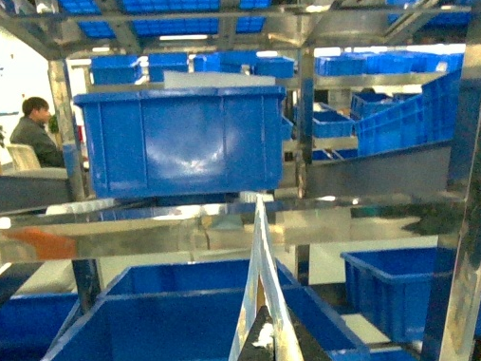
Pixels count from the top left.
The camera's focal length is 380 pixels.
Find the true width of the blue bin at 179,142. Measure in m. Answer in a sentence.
The breadth of the blue bin at 179,142 is about 0.169 metres.

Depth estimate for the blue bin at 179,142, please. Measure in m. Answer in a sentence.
From the look of it, the blue bin at 179,142 is 0.639 metres from the camera.

